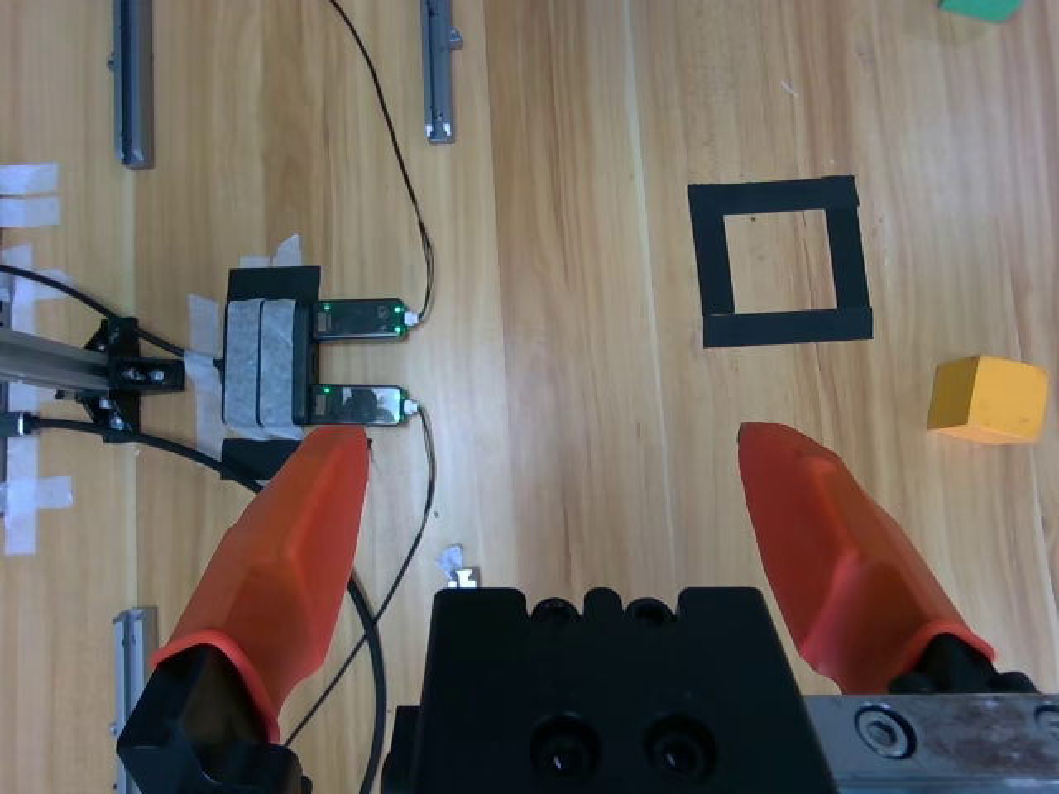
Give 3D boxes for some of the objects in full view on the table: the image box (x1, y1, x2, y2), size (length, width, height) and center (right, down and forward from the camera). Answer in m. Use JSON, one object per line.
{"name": "orange cube", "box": [928, 356, 1049, 445], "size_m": [0.045, 0.044, 0.039], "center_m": [0.254, 0.004, 0.363]}

